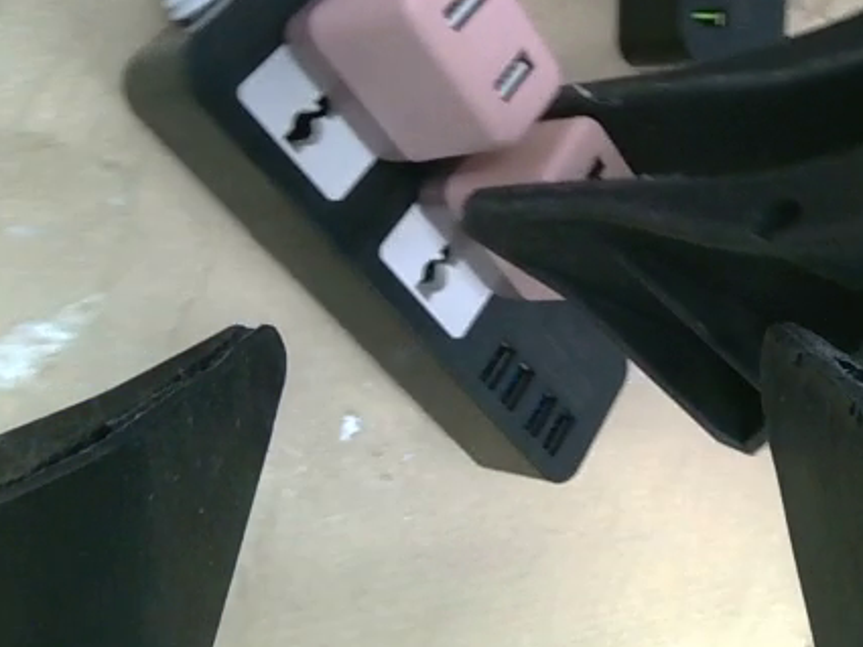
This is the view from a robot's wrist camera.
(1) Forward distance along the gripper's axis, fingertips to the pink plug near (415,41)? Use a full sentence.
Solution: The approach-axis offset between the TCP and the pink plug near (415,41) is 5.2 cm.
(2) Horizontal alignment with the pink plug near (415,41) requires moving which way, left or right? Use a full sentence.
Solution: In the photo, the pink plug near (415,41) is found to the left of the gripper.
